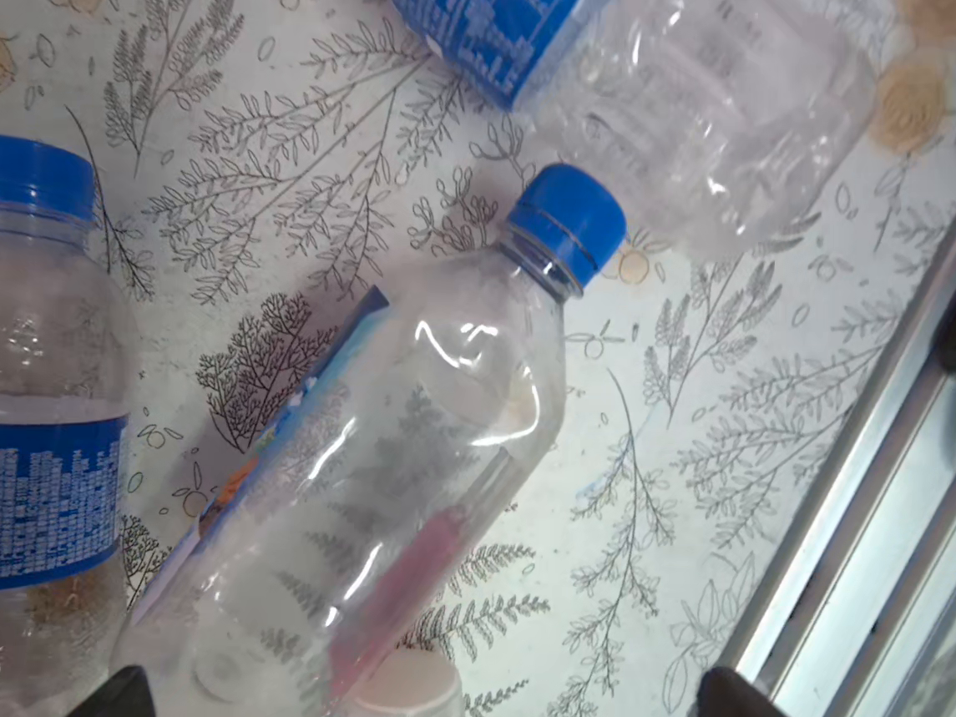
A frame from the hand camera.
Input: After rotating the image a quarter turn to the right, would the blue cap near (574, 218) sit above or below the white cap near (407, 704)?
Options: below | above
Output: below
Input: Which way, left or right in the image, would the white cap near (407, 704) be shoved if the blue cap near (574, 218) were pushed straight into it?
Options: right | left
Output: left
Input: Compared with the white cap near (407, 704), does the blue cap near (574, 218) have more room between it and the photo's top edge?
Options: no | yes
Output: no
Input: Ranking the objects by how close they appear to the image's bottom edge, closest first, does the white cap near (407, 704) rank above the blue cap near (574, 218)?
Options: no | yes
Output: yes
